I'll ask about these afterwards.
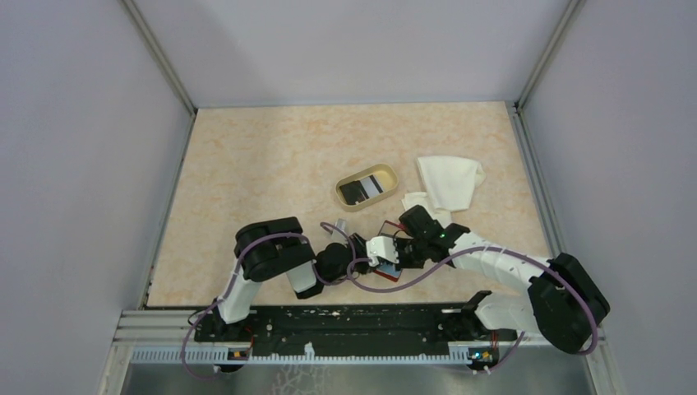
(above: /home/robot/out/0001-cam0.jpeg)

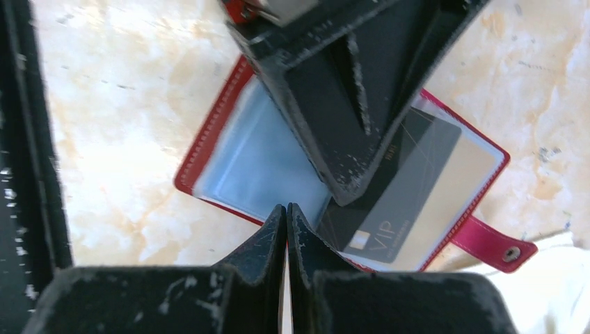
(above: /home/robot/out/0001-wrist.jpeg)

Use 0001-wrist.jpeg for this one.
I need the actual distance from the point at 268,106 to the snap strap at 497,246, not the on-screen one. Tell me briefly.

approx 153 millimetres

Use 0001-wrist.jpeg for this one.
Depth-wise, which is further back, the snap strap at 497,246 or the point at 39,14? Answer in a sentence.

The snap strap at 497,246 is the farther one.

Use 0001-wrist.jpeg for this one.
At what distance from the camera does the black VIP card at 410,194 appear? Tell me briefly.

165 millimetres.

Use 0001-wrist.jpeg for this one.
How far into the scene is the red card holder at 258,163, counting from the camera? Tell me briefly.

Maybe 145 millimetres.

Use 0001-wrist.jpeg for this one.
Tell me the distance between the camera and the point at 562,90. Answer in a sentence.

The depth is 170 millimetres.

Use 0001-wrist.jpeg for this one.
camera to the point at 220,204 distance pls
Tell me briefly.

Around 154 millimetres.

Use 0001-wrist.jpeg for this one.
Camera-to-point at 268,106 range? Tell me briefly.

Somewhere near 139 millimetres.

